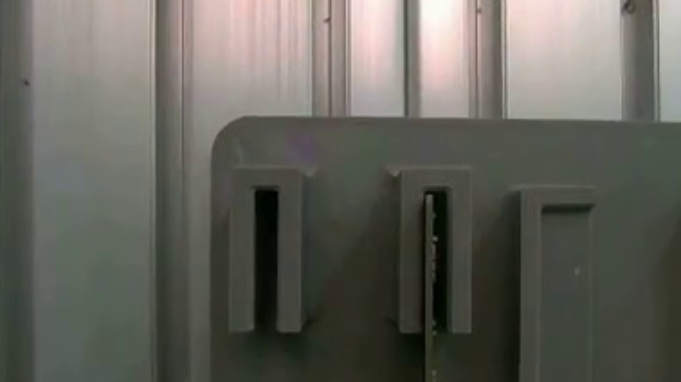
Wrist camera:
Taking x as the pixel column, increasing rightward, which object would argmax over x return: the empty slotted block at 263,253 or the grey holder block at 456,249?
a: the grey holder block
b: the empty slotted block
a

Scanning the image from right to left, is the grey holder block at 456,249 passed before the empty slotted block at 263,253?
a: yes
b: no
a

